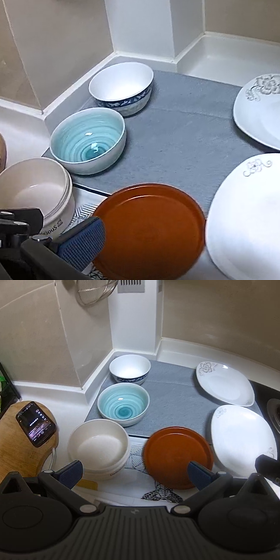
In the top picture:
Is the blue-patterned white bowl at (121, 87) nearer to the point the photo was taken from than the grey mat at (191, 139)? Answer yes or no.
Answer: No
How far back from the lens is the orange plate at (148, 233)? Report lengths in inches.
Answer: About 14.2 in.
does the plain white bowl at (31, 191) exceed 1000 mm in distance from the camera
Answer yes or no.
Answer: No
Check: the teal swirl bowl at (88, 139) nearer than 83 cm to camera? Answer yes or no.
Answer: Yes
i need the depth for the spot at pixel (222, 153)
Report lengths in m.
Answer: The depth is 0.444 m.
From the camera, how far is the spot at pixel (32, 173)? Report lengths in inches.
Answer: The camera is 17.0 in from the spot at pixel (32, 173).
